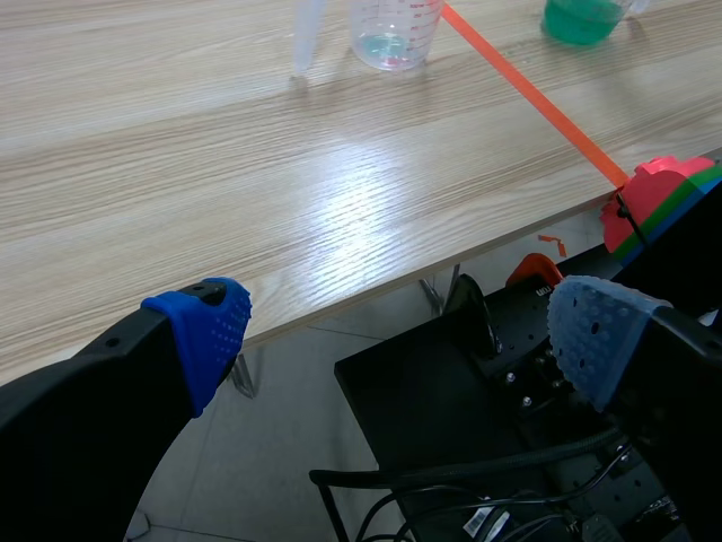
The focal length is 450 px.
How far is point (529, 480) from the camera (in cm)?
43.3
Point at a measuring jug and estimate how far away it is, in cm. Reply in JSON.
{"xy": [392, 31], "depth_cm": 37.4}
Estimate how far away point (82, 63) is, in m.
0.372
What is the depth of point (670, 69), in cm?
45.8
